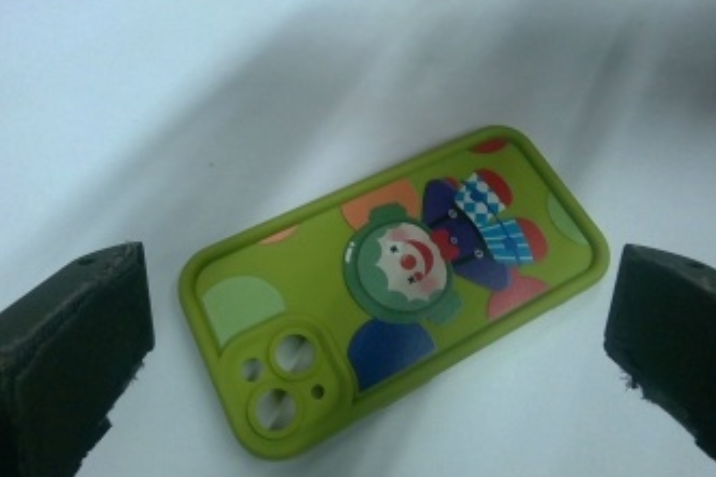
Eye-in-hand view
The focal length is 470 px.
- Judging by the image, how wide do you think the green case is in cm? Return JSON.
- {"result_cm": 7.3}
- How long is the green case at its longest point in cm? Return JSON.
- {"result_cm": 14.7}
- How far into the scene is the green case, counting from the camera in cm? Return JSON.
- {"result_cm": 16.1}
